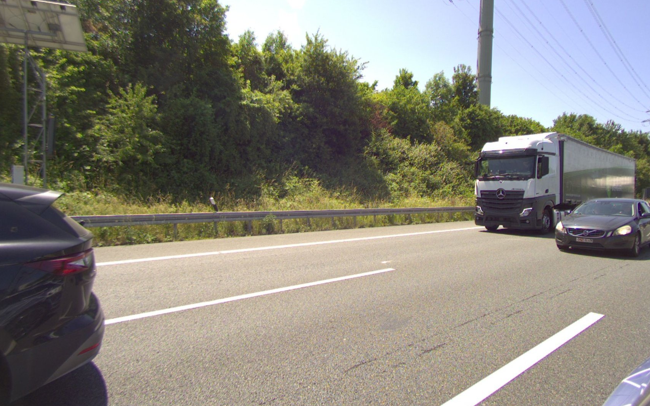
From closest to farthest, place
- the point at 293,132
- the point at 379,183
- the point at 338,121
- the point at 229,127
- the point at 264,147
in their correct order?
1. the point at 229,127
2. the point at 264,147
3. the point at 293,132
4. the point at 379,183
5. the point at 338,121

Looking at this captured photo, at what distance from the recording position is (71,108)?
15.3m

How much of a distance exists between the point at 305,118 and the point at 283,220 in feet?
31.4

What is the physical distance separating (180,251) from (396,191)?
16088mm

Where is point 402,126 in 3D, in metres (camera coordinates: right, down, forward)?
(7.27, -6.89, 35.33)

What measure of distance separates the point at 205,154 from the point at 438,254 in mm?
12114

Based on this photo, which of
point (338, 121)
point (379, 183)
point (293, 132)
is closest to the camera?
point (293, 132)

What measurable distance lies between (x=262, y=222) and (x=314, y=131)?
1072 cm

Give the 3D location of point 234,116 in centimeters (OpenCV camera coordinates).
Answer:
(-469, -429, 1960)

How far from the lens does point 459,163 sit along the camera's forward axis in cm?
3142

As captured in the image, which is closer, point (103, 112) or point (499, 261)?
point (499, 261)

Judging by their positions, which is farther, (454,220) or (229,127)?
(454,220)

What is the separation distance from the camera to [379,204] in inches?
825

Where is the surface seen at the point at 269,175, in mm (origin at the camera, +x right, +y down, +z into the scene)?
(-2895, -1394, 19894)

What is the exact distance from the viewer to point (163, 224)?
473 inches

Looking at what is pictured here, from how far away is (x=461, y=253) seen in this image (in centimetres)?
947

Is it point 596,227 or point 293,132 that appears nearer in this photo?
point 596,227

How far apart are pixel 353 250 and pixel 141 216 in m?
6.43

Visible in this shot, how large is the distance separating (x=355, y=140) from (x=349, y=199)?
26.0ft

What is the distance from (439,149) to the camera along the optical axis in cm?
3109

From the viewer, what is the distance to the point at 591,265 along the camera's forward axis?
7.96 m

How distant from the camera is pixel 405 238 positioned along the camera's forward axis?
1267cm

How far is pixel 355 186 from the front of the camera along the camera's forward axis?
2323 cm
